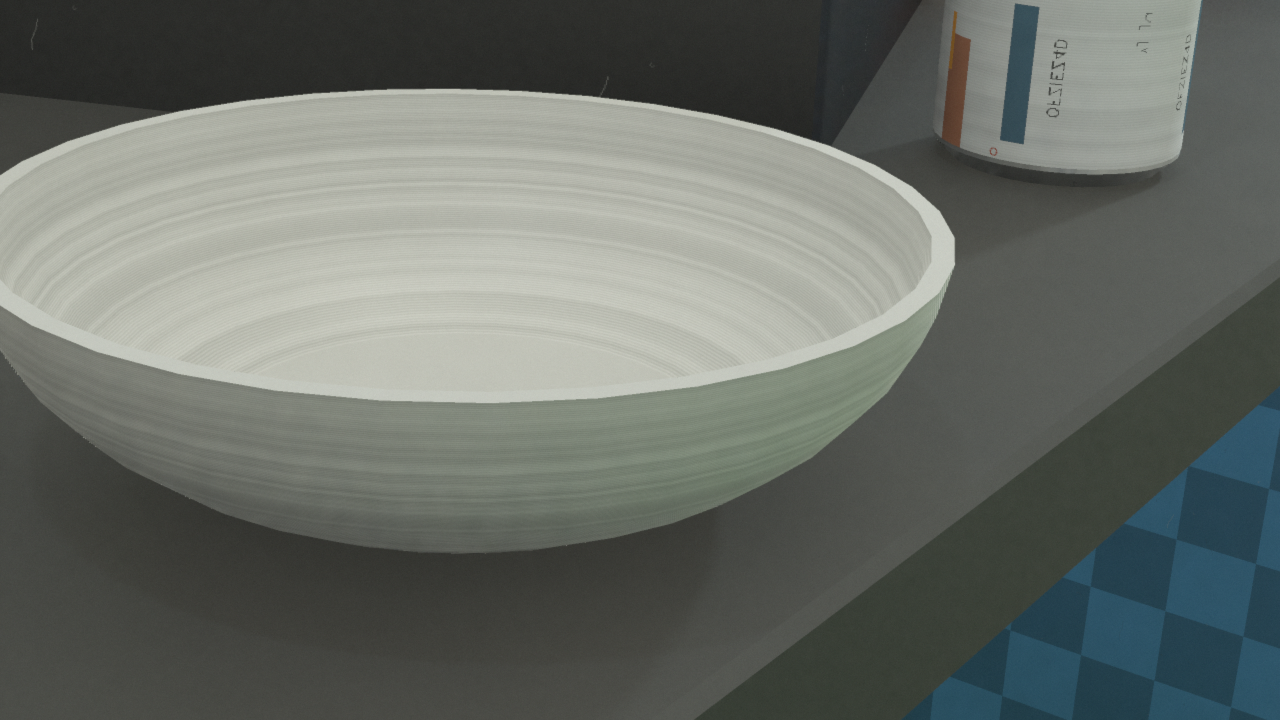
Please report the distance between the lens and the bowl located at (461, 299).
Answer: 32 cm
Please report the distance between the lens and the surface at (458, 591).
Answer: 24 cm
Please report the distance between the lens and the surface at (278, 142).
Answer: 32 cm
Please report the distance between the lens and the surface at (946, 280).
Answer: 25 cm
